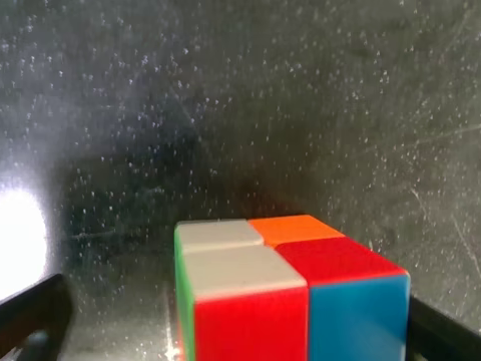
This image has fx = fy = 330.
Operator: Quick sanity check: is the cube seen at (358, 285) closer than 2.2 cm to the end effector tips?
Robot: nope
